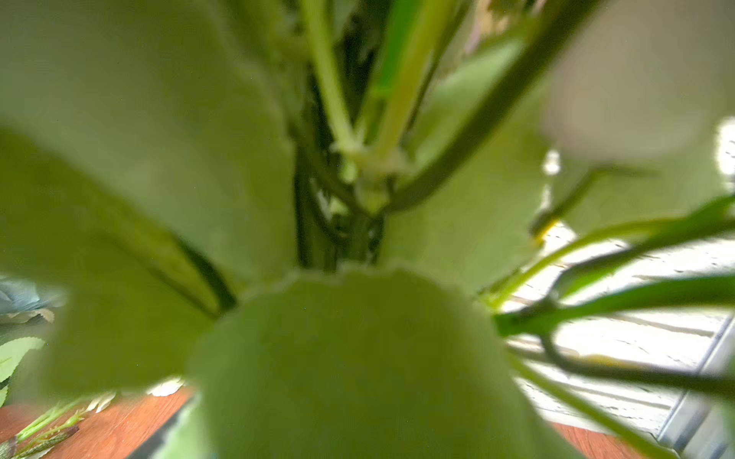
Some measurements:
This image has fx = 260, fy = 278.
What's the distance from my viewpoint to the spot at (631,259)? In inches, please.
3.1in.

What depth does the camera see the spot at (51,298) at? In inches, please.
2.4in.

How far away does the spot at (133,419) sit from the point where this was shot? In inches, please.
9.6in.

